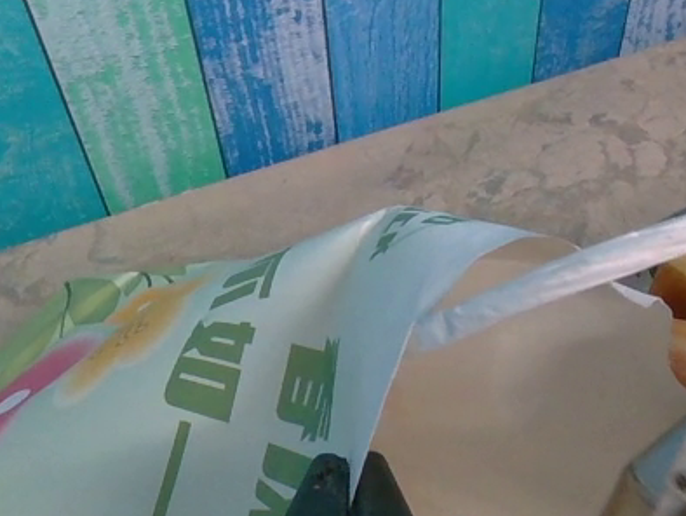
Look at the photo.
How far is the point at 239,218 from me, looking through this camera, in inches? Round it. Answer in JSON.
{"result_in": 19}

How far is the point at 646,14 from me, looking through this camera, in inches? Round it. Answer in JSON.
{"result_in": 24}

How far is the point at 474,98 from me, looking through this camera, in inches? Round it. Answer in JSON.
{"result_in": 23}

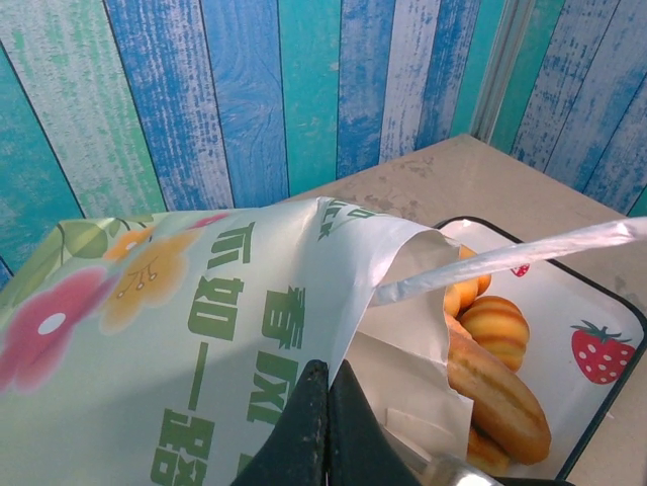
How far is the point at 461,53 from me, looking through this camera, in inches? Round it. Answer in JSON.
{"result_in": 27}

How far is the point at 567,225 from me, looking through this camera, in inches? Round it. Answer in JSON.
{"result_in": 23}

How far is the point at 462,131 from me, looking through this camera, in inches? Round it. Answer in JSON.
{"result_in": 33}

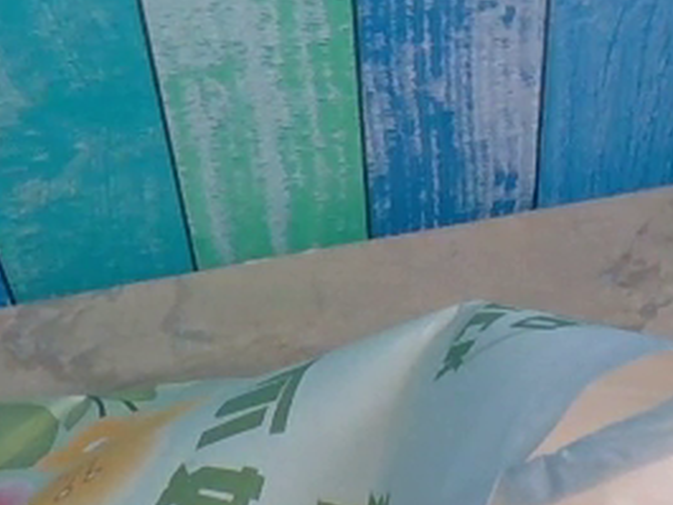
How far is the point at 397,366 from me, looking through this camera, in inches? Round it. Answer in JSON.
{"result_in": 6}

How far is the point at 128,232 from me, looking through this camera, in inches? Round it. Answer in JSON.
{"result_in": 20}

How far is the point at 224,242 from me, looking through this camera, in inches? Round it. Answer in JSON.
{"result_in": 21}

